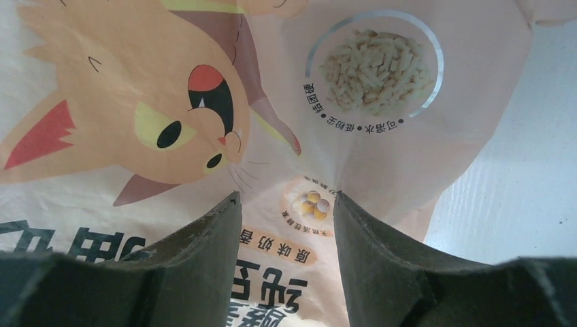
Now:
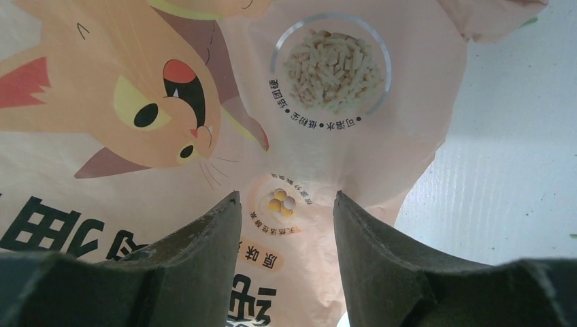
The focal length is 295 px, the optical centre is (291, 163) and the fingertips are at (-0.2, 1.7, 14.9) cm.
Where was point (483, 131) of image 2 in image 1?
[522, 131]
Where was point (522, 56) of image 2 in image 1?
out of view
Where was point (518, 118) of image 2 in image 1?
[565, 118]
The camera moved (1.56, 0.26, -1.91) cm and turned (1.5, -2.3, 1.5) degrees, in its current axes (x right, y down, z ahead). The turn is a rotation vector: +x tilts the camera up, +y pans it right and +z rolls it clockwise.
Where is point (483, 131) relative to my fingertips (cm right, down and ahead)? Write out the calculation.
Same point in image 1: (522, 131)
Lens distortion: small
Corrected for the turn = (522, 131) rotated by (-1.5, 2.3, -1.5) degrees = (540, 131)
Shift in x = 540 - 483 = 57 px
Pixels from centre = 540 - 291 = 249 px
Depth = (focal length * move right - pixels from centre * move ahead) / shift = (295 * 1.56 - 249 * (-1.91)) / 57 = (460.2 - (-475.59)) / 57 = 935.79 / 57 = 16.4 cm
Right of the camera = (x - centre x) * depth / focal length = (483 - 291) * 16.4 / 295 = 10.7 cm
Down from the camera = (y - centre y) * depth / focal length = (131 - 163) * 16.4 / 295 = -1.8 cm
From the fingertips = (right, down, depth) - fingertips = (10.7, -1.8, 16.4) - (-0.2, 1.7, 14.9) = (10.9, -3.5, 1.5) cm
Is that point where the fingertips would close? no
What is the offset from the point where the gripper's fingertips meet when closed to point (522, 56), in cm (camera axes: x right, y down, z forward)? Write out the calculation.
Same point in image 1: out of view, so can't triangulate
Depth ≈ 14.3 cm
Right of the camera ≈ 11.4 cm
Down from the camera ≈ -5.3 cm
From the fingertips = (right, down, depth) - fingertips = (11.4, -5.3, 14.3) - (-0.2, 1.7, 14.9) = (11.6, -7.0, -0.6) cm
Is that point where the fingertips would close? no
